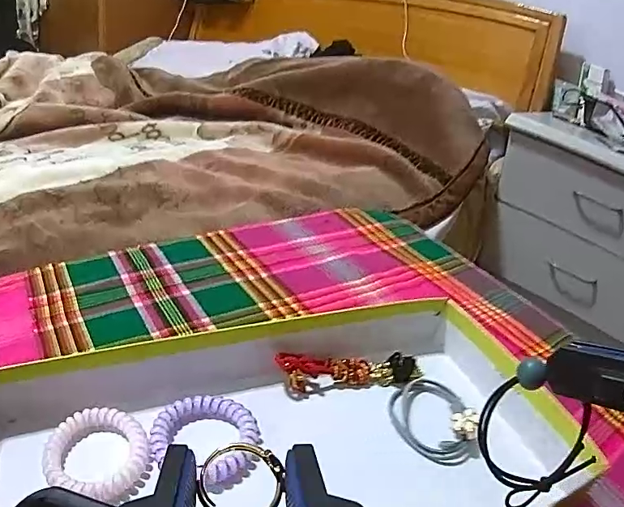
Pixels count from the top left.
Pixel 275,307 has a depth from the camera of 338mm.
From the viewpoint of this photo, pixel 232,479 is 203mm away.
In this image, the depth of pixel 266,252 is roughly 406mm.
